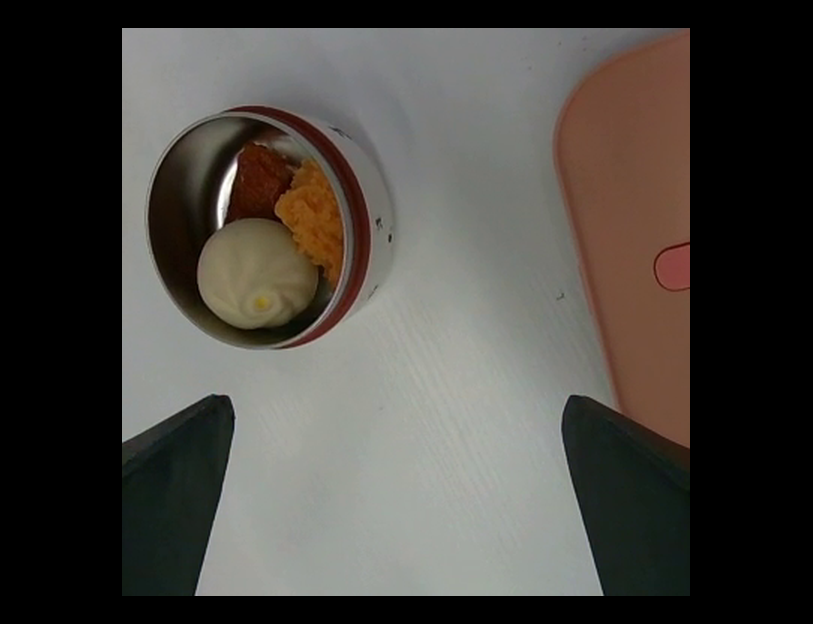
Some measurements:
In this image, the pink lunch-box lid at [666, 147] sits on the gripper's right.
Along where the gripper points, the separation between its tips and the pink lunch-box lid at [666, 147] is 0.14 meters.
